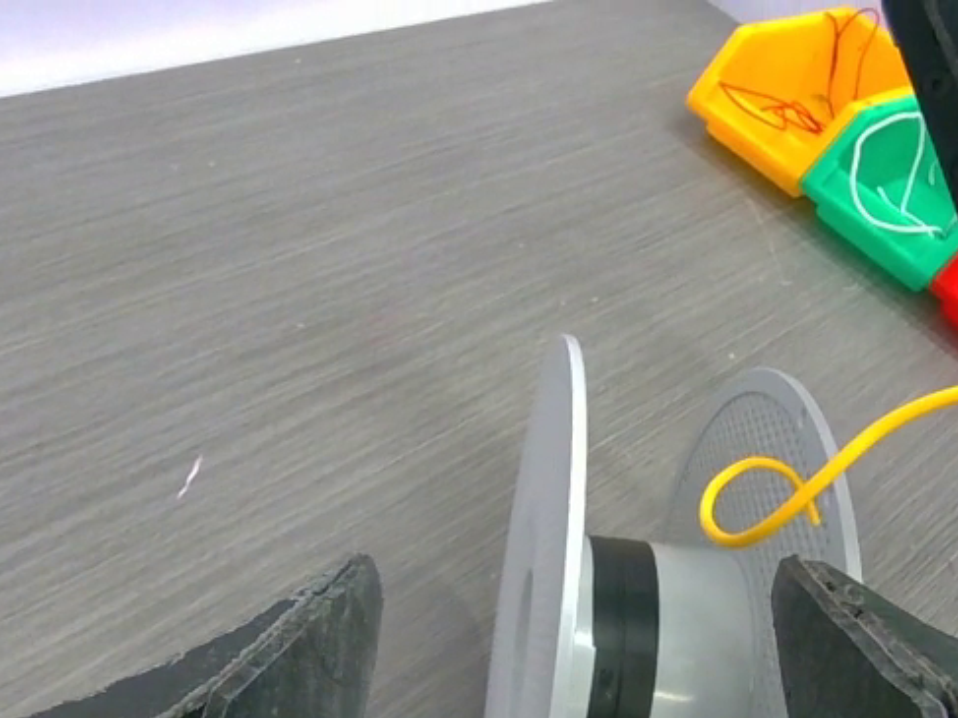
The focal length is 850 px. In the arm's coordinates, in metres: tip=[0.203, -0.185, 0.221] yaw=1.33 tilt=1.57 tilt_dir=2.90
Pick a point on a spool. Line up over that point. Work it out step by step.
Spool: pixel (638, 703)
Going straight down, the gripper lands at: (563, 644)
Error right in the image ≈ 0.030 m
Error up in the image ≈ 0.018 m (as if seen from straight overhead; perspective puts the point's pixel below the landing spot)
Image right, in the arm's axes = (cos(yaw), sin(yaw)) = (cos(1.33), sin(1.33)) = (0.238, 0.971)
Image up, in the arm's axes = (-sin(yaw), cos(yaw)) = (-0.971, 0.238)
Move = error right · image right + error up · image up = 0.030 · (0.238, 0.971) + 0.018 · (-0.971, 0.238) = (-0.010, 0.033) m
Goal = tip + move = (0.203, -0.185) + (-0.010, 0.033) = (0.193, -0.152) m
Length of the move = √((-0.010)² + 0.033²) = 0.034 m
Lined up already (within 0.02 m)? 0.034 ≥ 0.02, so no
